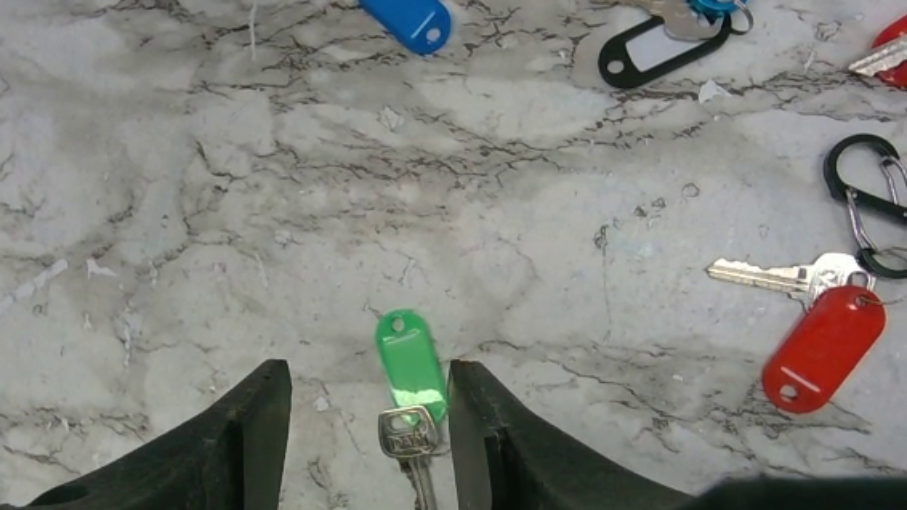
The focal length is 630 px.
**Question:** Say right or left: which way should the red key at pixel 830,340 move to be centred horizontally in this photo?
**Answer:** Left.

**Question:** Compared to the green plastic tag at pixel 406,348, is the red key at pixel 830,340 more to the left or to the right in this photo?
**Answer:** Right.

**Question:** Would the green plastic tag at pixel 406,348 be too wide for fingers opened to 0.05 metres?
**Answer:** No.

